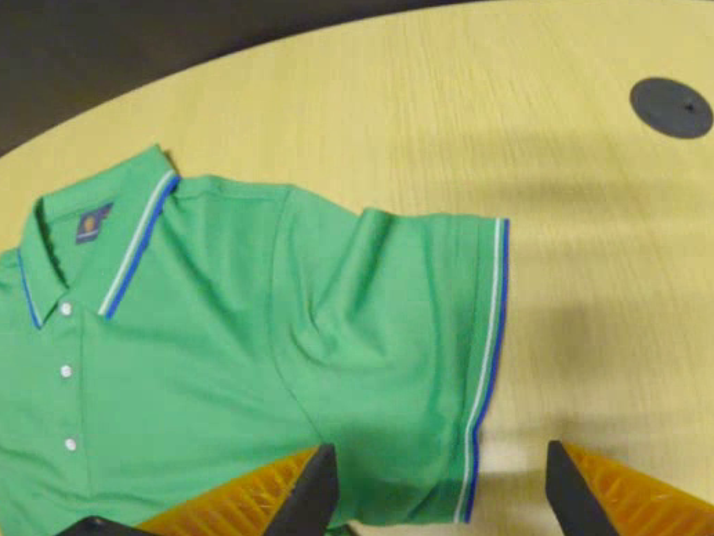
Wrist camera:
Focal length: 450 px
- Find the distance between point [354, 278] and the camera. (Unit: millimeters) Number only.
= 212
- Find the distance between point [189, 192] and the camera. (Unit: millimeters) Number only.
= 267
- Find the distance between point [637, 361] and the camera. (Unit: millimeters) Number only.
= 159
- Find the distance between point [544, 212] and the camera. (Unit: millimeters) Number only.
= 200
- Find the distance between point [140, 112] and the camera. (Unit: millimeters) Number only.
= 338
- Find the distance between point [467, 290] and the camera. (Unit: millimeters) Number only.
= 197
